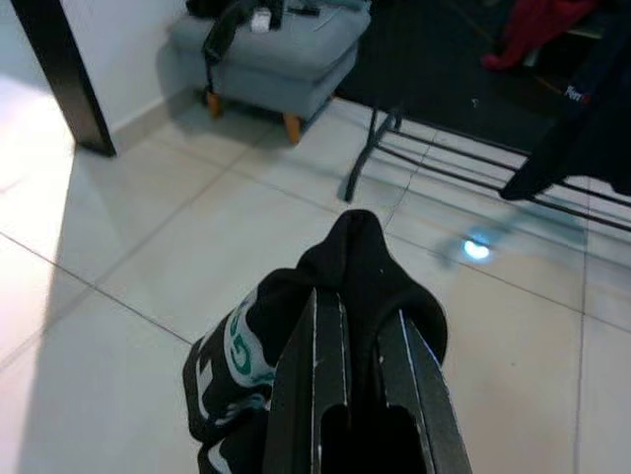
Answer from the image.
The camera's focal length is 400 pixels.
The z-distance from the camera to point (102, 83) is 110.2 centimeters.
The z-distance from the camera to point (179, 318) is 90.8 centimeters.
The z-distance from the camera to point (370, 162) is 131.0 centimeters.
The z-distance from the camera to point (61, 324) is 88.1 centimeters.
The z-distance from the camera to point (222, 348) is 13.8 centimeters.
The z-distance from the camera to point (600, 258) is 111.0 centimeters.
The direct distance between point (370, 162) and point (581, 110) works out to 61.3 centimeters.
